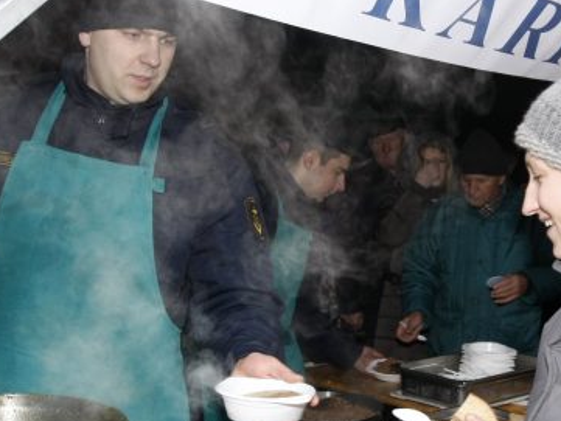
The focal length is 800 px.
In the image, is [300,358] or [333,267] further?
[333,267]

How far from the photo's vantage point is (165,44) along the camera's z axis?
285cm

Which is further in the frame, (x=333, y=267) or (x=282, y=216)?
(x=333, y=267)

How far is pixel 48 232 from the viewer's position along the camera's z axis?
283cm

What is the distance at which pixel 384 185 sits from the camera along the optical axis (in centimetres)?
597

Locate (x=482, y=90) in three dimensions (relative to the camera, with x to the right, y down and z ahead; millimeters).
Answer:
(1341, -786, 5207)

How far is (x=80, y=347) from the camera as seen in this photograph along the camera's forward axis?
2845 mm

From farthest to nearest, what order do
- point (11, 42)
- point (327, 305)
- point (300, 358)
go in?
point (327, 305) → point (300, 358) → point (11, 42)

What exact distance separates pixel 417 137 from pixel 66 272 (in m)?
3.79

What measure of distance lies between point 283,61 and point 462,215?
1.61 m

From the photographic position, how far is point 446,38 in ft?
8.17

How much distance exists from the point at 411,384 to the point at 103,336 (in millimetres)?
1715

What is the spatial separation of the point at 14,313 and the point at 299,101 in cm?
238

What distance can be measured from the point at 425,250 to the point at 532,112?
3.63 meters

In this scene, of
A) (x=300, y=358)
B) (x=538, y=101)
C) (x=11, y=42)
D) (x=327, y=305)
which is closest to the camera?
(x=538, y=101)

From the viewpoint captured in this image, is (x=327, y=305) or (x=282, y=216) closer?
(x=282, y=216)

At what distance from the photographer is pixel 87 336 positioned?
2.84 metres

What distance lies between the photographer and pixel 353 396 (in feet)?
10.3

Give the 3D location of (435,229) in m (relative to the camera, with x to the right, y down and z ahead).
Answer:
(1.05, 0.13, 5.27)

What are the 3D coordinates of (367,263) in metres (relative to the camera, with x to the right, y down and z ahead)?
(0.64, 0.39, 5.75)

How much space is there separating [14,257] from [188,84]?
1.65 m

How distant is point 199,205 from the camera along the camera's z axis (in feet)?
9.69

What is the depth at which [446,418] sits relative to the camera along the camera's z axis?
3.20 meters
